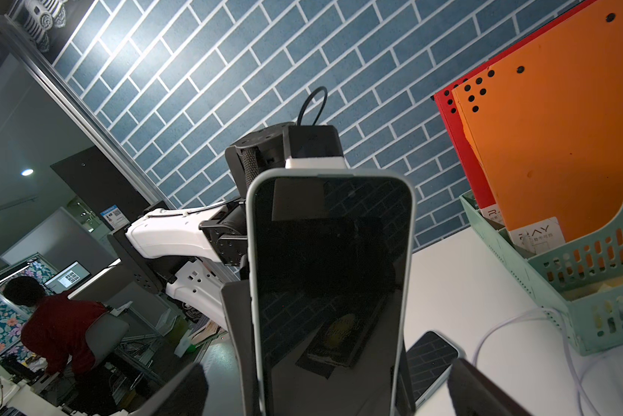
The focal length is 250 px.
> How far should you strafe to line up with the phone at (433, 354)?
182 millimeters right
> Along the approach direction, how far is the phone at (433, 354) past the fingertips?
219 millimeters
